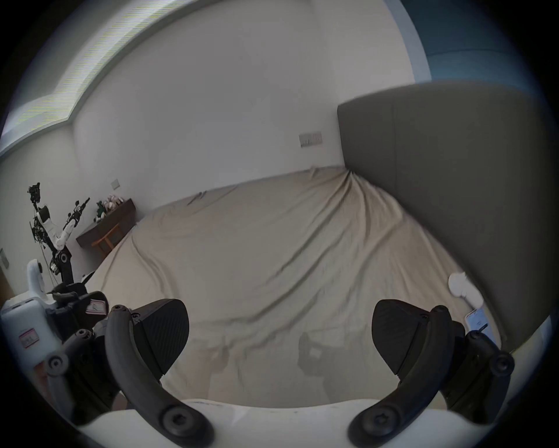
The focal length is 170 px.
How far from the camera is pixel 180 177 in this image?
1338 millimetres

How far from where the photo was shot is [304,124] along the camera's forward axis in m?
1.135

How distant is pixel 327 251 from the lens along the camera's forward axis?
1.646ft

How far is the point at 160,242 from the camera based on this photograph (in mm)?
803

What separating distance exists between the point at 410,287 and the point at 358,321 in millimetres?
170

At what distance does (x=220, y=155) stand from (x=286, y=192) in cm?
70.9

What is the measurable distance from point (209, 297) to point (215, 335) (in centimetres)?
13.0

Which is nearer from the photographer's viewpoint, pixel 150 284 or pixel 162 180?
pixel 150 284

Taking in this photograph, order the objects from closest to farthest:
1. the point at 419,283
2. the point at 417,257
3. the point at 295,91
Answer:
the point at 419,283, the point at 417,257, the point at 295,91

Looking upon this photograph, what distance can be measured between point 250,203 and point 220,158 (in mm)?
627

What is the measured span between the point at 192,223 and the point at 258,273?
647 mm

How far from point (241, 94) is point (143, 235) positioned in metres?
1.293

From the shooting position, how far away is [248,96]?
1008 mm

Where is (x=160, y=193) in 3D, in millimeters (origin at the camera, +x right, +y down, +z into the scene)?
(-1234, -322, 1412)

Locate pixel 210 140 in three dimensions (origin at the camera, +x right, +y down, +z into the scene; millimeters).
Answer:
(-571, -693, 1182)

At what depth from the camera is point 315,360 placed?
247mm

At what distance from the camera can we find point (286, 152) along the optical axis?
1262mm

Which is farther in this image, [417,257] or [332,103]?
[332,103]

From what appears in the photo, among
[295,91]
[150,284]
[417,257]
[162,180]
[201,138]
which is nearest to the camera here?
[417,257]

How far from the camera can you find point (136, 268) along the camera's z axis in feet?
2.020

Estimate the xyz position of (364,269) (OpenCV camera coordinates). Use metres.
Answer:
(0.233, 0.124, 0.403)

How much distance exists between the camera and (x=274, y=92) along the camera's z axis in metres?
0.995

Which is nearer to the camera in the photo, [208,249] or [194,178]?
[208,249]
